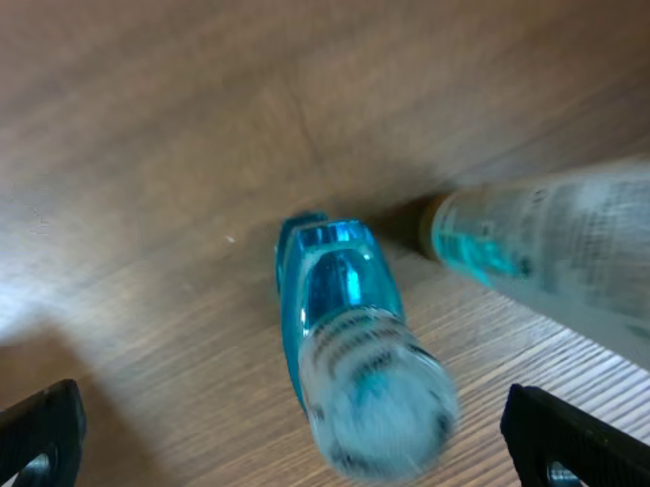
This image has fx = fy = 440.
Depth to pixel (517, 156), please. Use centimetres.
About 27.1 cm.
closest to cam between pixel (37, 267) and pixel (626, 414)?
Pixel (37, 267).
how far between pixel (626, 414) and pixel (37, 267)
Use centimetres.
About 38.1 cm.
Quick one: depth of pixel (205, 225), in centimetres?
About 25.4 cm.
